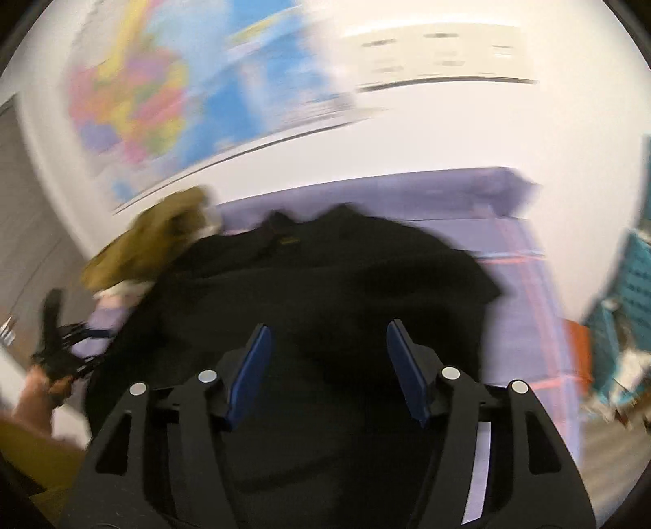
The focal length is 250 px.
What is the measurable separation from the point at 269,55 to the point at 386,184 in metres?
0.261

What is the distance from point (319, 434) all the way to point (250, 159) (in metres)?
0.404

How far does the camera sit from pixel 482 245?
0.832 ft

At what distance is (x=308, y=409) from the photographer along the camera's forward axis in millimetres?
168

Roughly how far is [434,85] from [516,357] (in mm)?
288

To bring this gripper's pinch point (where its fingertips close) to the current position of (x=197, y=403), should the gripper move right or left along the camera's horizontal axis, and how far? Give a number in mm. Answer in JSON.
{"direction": "left", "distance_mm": 39}

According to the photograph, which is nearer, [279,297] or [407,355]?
[407,355]

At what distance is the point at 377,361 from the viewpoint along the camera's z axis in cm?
18.2

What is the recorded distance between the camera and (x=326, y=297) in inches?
9.47

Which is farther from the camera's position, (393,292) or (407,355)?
(393,292)

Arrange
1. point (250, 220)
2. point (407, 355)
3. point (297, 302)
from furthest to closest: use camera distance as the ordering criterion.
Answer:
point (250, 220), point (297, 302), point (407, 355)

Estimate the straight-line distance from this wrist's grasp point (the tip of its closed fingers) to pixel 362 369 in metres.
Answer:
0.075

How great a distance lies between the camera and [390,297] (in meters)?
0.219

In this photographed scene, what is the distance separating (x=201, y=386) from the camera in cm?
6.7

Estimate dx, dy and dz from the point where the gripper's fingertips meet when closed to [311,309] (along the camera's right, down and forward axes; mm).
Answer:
(-13, 4, 104)

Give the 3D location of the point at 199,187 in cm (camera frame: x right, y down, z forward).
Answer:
(-26.0, -16.4, 46.0)

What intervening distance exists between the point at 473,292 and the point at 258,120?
38.3 centimetres

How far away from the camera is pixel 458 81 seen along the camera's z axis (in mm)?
191

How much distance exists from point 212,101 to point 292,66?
16.5 centimetres

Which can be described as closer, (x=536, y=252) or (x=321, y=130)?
(x=536, y=252)

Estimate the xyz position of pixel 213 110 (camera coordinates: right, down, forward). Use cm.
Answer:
(-19.3, -27.5, 34.9)

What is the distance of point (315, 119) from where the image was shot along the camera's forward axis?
31.8 centimetres

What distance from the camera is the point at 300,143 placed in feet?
1.121

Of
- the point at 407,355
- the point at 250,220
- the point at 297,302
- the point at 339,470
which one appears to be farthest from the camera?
the point at 250,220

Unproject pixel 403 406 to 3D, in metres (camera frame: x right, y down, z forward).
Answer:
(0.057, 0.101, 0.153)

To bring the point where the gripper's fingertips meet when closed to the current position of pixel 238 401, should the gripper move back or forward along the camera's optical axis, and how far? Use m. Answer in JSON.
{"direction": "back", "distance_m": 0.060}

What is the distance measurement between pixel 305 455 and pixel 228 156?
45.2 centimetres
